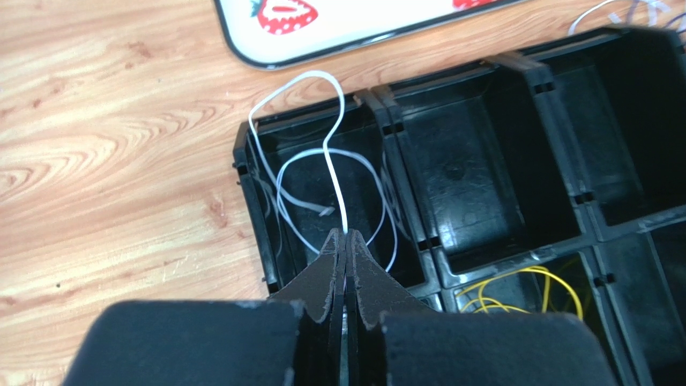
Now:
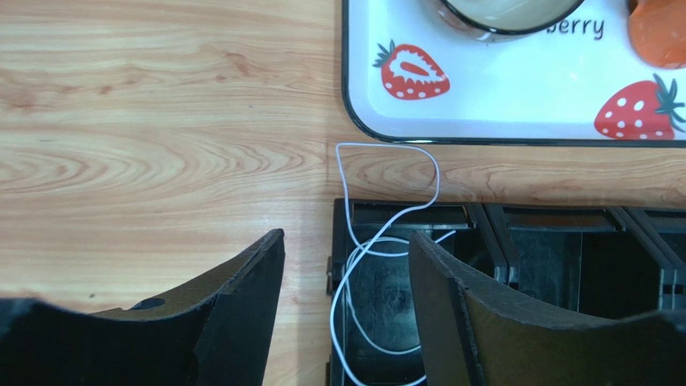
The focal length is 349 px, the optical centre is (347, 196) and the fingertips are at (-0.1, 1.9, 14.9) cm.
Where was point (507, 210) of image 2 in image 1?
[393, 87]
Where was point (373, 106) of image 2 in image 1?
[257, 46]
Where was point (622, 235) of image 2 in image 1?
[499, 72]
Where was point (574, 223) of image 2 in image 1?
[457, 78]
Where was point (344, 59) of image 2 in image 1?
[221, 18]
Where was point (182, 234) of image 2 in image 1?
[126, 204]
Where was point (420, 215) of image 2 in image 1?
[315, 111]
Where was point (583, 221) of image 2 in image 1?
[465, 74]
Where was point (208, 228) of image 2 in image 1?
[148, 193]
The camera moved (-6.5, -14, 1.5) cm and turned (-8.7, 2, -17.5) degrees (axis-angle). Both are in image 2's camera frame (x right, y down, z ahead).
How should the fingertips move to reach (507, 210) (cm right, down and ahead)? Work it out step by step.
In image 1: (393, 87)
Lens distortion: small
With the camera's turn undone = (393, 87) rotated by (8.7, -2, 17.5) degrees = (424, 46)
Parallax in y = 46 − 210 = -164 px
Pixels from centre = 46 − 196 = -150 px
Depth = (focal length × move down − pixels from centre × move ahead) ÷ parallax = (349 × (-14) − (-150) × 1.5) ÷ (-164) = (-4886 − (-225)) ÷ (-164) = -4661 ÷ (-164) = 28.4 cm
Right of the camera = (x − centre x) × depth ÷ focal length = (507 − 347) × 28.4 ÷ 349 = 13.0 cm
Down from the camera = (y − centre y) × depth ÷ focal length = (210 − 196) × 28.4 ÷ 349 = 1.1 cm
From the fingertips = (right, down, depth) − fingertips = (13.0, 1.1, 28.4) − (-0.1, 1.9, 14.9) = (13.1, -0.8, 13.5) cm
Is that point where the fingertips would close? no
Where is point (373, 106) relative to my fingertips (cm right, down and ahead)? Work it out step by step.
In image 1: (257, 46)
Lens distortion: small
With the camera's turn undone = (257, 46) rotated by (8.7, -2, 17.5) degrees = (298, -47)
Parallax in y = -47 − 106 = -153 px
Pixels from centre = -47 − 196 = -243 px
Depth = (focal length × move down − pixels from centre × move ahead) ÷ parallax = (349 × (-14) − (-243) × 1.5) ÷ (-153) = (-4886 − (-364.5)) ÷ (-153) = -4521.5 ÷ (-153) = 29.6 cm
Right of the camera = (x − centre x) × depth ÷ focal length = (373 − 347) × 29.6 ÷ 349 = 2.2 cm
Down from the camera = (y − centre y) × depth ÷ focal length = (106 − 196) × 29.6 ÷ 349 = -7.6 cm
From the fingertips = (right, down, depth) − fingertips = (2.2, -7.6, 29.6) − (-0.1, 1.9, 14.9) = (2.3, -9.5, 14.7) cm
Is that point where the fingertips would close? no
